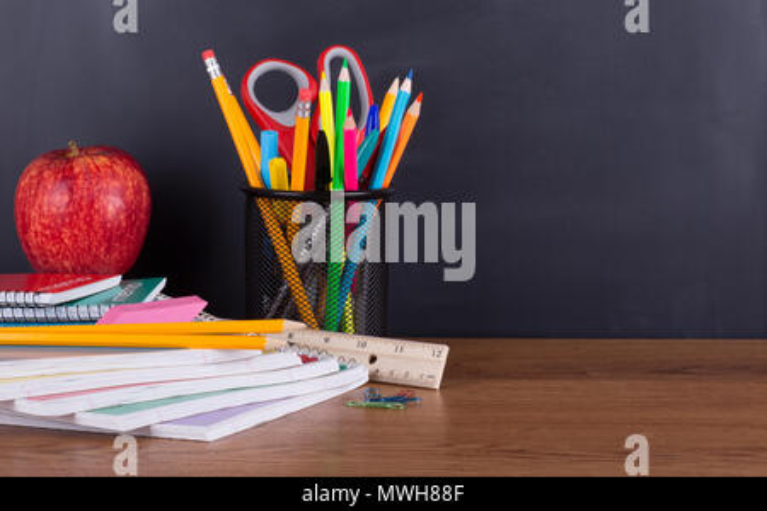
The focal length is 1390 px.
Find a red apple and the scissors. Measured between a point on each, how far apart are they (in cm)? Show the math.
Red apple: pixel (82, 212), depth ≈ 90.1 cm
Scissors: pixel (302, 82), depth ≈ 90.8 cm
Gap across the image ≈ 16.5 cm
Depth gap = 90.8 - 90.1 = 0.7 cm
Total distance = √(gap across the image² + depth gap²) = √(16.5² + 0.7²) = 16.5 cm
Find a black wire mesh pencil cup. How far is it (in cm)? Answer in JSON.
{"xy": [317, 259], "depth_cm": 87.0}
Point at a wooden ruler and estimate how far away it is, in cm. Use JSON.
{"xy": [369, 353], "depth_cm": 83.3}
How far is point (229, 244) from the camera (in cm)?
99.7
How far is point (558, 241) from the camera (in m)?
0.981
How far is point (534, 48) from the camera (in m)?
0.965
